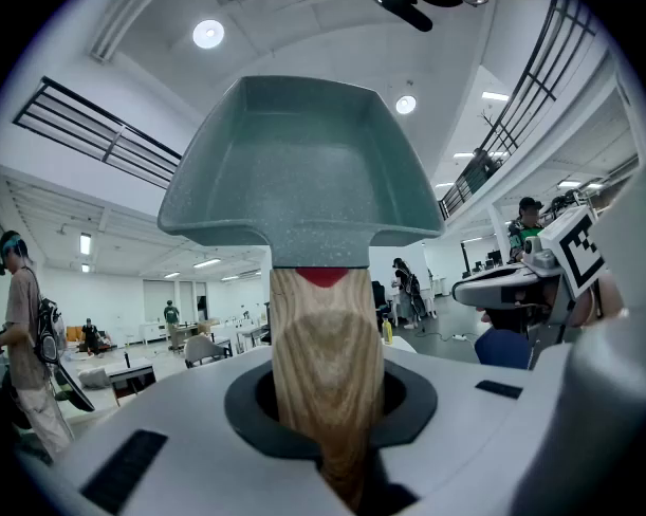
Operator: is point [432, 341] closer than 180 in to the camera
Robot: Yes.
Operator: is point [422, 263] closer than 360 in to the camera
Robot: Yes.
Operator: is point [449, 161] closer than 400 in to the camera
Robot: Yes.
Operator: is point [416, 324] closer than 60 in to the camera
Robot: No.
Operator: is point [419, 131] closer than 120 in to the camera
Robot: No.
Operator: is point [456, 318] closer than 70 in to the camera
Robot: No.
